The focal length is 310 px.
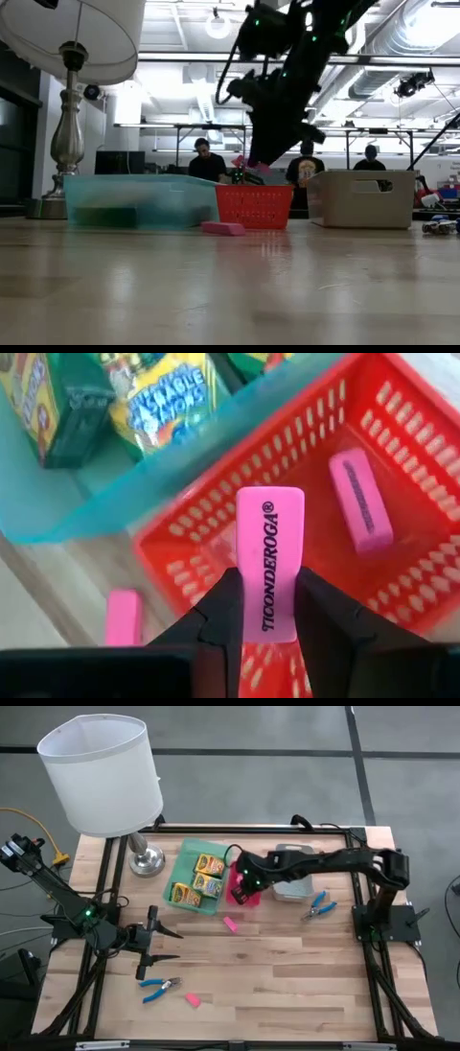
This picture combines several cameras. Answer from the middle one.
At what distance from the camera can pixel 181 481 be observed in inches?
7.80

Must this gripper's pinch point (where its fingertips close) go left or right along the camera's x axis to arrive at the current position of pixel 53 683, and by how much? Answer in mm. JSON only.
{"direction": "left", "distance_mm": 35}

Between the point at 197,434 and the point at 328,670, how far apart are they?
118 mm

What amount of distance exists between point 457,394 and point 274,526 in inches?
6.63

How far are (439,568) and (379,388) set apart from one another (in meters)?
0.092

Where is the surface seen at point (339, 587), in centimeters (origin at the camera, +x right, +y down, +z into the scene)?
(6.5, 3.6, 18.0)

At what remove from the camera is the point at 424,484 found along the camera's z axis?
0.533ft

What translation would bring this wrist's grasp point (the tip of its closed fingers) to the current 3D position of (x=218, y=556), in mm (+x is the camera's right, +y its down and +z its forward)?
(-22, 1, 89)

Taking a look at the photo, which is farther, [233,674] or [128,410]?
[128,410]

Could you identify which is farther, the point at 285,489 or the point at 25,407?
the point at 25,407

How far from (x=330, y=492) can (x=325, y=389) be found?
63 mm

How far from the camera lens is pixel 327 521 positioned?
0.605 ft

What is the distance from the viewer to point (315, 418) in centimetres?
15.7

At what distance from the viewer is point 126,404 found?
190mm

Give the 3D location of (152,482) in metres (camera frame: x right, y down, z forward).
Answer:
(-0.043, -0.024, 0.173)

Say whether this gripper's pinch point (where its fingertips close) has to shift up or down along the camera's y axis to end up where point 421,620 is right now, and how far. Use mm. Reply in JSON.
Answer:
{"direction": "down", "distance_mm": 19}

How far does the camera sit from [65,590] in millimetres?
230

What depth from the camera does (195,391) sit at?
0.181m

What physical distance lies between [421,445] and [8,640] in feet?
0.997

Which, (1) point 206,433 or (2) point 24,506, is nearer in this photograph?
(1) point 206,433

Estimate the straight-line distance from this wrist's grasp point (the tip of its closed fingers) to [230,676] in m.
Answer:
0.047

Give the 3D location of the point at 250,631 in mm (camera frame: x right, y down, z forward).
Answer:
(7, 34, 100)

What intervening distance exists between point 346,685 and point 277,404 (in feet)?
0.480

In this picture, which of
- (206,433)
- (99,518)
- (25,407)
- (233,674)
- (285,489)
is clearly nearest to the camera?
(233,674)

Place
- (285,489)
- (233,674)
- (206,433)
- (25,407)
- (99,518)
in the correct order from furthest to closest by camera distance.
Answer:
(25,407) → (99,518) → (206,433) → (285,489) → (233,674)

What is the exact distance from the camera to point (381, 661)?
0.048m

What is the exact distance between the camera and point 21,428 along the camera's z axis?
0.711 ft
